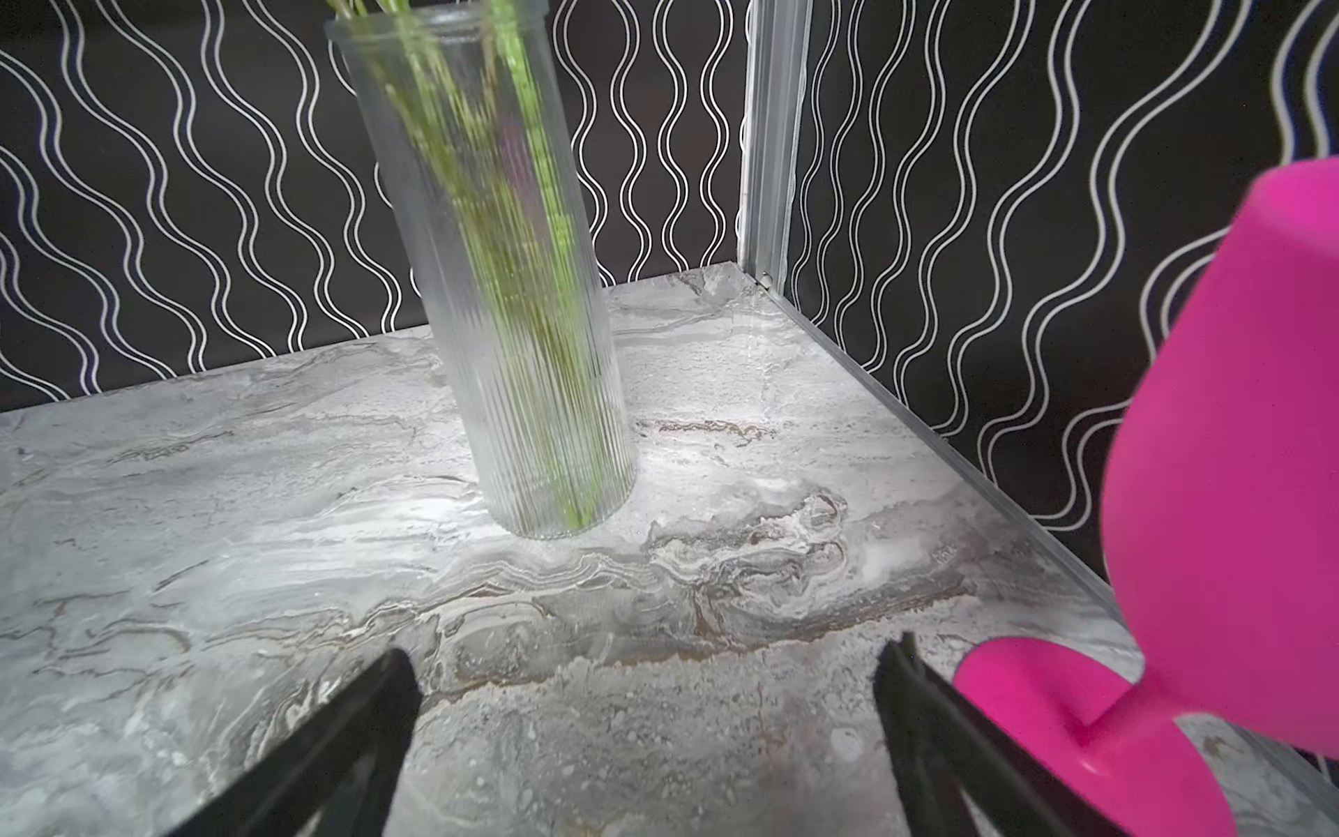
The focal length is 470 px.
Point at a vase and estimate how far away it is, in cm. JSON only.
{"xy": [453, 79], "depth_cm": 13.6}
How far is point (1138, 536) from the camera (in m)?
0.106
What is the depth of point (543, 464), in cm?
21.9
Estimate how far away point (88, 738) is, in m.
0.185
